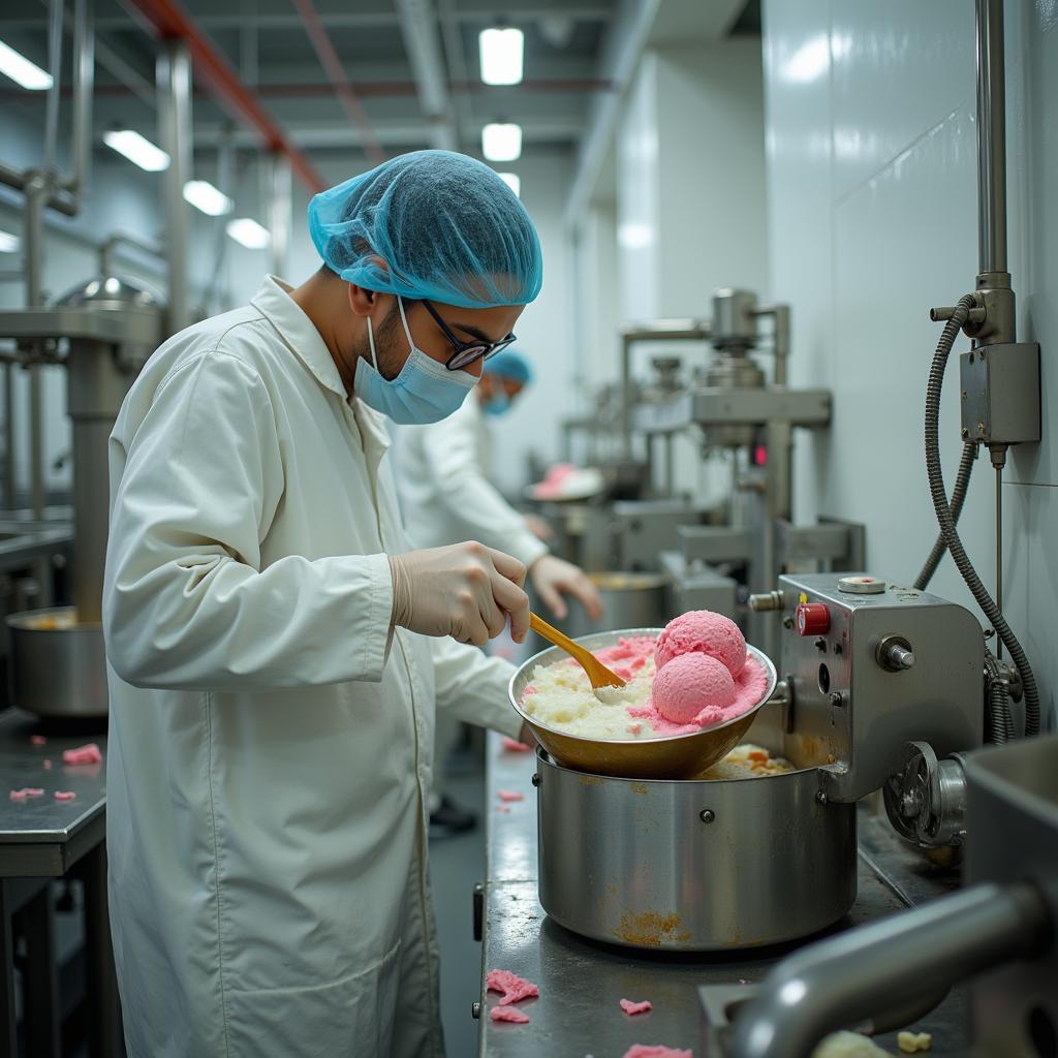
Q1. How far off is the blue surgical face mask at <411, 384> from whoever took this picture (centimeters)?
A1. 177.6cm.

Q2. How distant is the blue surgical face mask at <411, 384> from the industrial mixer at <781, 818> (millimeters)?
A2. 637mm.

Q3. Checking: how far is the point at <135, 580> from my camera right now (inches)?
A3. 60.8in.

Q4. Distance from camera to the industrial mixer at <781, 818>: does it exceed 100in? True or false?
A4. False.

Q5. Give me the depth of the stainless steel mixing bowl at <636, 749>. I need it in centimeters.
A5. 154.1cm.

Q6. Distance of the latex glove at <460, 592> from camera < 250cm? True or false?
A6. True.

